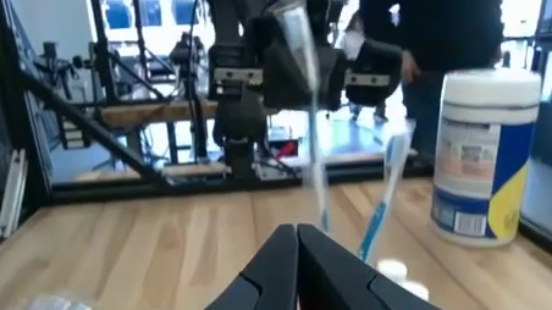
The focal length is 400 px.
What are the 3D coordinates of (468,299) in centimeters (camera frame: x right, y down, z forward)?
(19.9, 15.0, 40.8)

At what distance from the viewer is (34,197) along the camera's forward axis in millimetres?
668

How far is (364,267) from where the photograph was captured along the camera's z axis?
0.256 ft

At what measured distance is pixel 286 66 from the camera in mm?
360

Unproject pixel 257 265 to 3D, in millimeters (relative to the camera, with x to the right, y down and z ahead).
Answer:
(-4, 22, 78)

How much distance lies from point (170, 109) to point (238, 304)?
5.509ft

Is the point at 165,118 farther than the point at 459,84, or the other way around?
the point at 165,118

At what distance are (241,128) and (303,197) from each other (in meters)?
0.159

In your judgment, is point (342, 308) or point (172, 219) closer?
point (342, 308)

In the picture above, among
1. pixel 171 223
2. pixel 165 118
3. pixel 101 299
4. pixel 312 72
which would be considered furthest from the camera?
pixel 165 118

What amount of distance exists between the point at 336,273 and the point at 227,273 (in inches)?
16.35

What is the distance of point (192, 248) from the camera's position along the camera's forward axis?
530mm

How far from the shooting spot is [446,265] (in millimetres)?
468

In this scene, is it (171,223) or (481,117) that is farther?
(171,223)

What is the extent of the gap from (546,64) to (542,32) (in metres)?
0.358

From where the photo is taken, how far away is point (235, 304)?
62 mm

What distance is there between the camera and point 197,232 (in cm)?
57.4

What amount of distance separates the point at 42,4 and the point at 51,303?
12.577ft

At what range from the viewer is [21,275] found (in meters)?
0.476

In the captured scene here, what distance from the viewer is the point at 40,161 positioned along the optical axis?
26.01 inches

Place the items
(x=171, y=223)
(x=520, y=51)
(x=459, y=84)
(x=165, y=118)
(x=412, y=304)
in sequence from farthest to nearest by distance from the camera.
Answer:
1. (x=520, y=51)
2. (x=165, y=118)
3. (x=171, y=223)
4. (x=459, y=84)
5. (x=412, y=304)

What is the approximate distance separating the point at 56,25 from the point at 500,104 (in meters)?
3.888

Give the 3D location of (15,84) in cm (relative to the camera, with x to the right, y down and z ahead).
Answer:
(-41.4, -11.1, 62.0)
